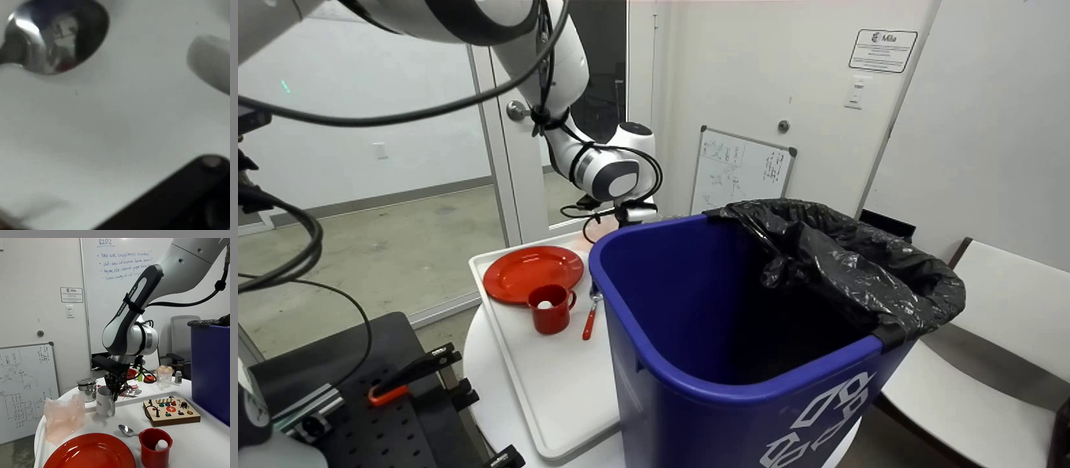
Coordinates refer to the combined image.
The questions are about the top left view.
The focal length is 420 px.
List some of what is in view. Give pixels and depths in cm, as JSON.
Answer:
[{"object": "spoon", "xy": [58, 31], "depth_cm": 21.8}]

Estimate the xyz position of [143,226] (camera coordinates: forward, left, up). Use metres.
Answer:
(0.099, -0.007, -0.026)

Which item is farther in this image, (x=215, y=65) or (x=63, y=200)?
(x=63, y=200)

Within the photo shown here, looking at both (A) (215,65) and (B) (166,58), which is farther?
(B) (166,58)

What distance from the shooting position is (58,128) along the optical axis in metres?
0.253

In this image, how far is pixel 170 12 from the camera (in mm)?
233

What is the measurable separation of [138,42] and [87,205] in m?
0.105

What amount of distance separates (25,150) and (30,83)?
0.040 meters

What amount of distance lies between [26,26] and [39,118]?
55mm

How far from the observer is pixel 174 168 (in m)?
0.260

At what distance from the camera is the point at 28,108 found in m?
0.250

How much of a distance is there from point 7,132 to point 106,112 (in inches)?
2.19

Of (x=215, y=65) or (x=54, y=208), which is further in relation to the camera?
(x=54, y=208)

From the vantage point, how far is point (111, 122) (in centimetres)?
25.2

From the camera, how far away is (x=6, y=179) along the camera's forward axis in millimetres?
262

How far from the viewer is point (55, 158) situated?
0.258 m

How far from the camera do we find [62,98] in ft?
0.814

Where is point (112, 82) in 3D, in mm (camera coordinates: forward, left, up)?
(245, 1, 19)
